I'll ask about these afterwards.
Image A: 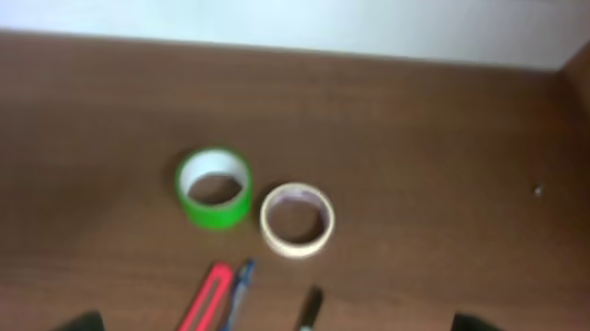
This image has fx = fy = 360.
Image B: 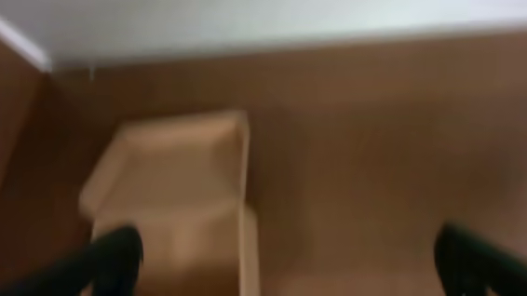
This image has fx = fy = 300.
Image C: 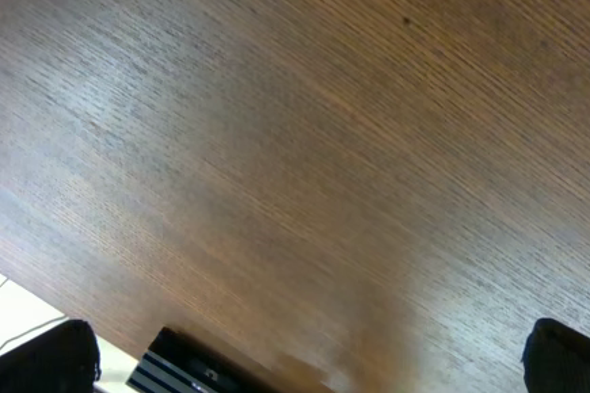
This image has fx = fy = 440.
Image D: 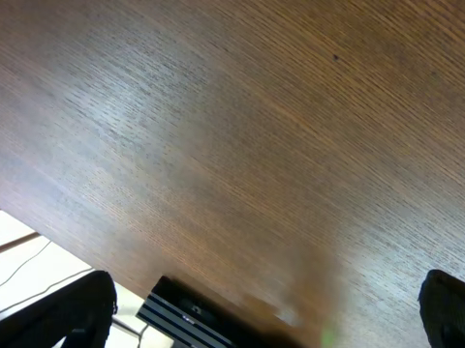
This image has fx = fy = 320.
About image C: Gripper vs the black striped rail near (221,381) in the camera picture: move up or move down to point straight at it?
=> Down
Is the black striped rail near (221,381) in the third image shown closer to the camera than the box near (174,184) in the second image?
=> Yes
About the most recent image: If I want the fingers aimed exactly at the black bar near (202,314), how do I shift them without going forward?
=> 6.9cm to the left, 19.3cm down
